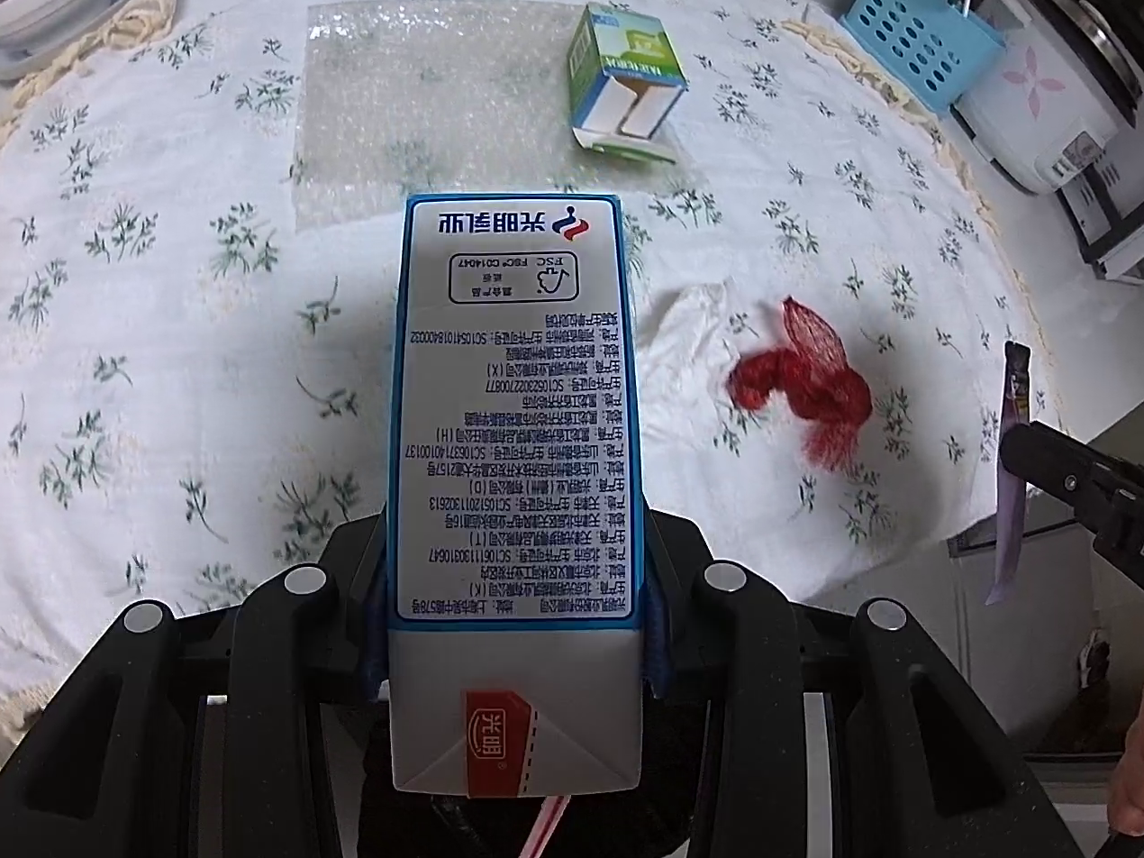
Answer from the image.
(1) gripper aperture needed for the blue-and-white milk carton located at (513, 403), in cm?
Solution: 4.1 centimetres
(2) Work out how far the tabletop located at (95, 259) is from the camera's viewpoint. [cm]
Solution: 23.3 centimetres
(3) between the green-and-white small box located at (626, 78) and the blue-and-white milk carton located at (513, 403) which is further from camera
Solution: The green-and-white small box
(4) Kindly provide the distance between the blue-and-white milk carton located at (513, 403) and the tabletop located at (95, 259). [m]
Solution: 0.270 metres
